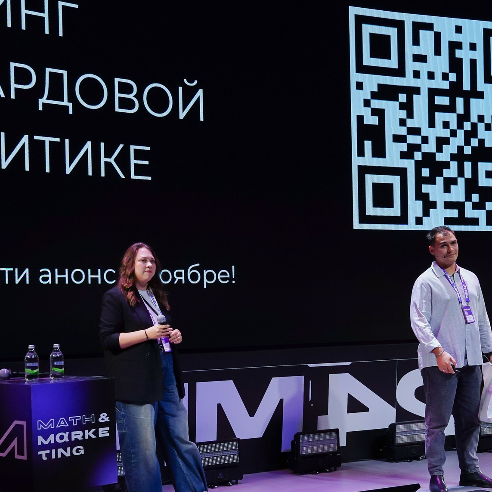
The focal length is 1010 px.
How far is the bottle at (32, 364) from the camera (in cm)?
478.0
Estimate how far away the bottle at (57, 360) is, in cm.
486.0
